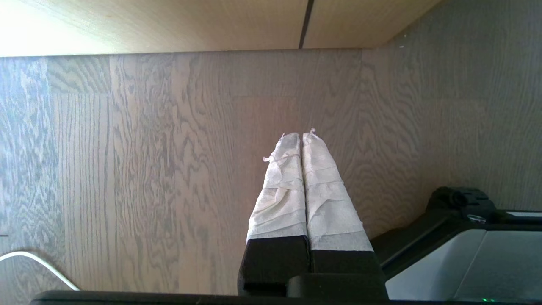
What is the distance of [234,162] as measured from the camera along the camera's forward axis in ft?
2.00

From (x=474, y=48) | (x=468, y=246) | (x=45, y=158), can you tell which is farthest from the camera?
(x=45, y=158)

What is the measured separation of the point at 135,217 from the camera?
2.104 ft

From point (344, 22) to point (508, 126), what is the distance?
1.493ft

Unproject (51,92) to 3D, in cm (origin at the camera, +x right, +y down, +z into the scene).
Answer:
(-48.3, -14.3, 60.1)

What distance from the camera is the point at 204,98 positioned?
1.945ft

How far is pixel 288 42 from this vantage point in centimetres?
50.1

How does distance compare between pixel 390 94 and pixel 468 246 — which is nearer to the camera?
pixel 468 246

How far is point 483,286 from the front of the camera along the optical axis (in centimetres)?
35.6

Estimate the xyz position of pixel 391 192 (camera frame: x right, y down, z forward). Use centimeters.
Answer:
(26.5, 7.7, 60.8)

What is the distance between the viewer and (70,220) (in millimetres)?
655

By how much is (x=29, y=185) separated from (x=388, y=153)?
83.0 centimetres

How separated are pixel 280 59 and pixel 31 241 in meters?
0.74

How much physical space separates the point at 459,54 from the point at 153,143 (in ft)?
2.21

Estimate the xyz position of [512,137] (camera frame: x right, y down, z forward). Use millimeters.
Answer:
(517, -43, 582)

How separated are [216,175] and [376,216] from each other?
0.37 metres

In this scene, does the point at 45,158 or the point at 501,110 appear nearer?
the point at 501,110

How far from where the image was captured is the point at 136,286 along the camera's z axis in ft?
2.22

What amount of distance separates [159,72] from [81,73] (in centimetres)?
17.3

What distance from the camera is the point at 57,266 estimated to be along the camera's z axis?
0.68 meters

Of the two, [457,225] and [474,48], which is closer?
[457,225]

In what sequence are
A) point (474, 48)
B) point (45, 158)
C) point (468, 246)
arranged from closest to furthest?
point (468, 246) < point (474, 48) < point (45, 158)

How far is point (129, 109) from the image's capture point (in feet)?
1.97
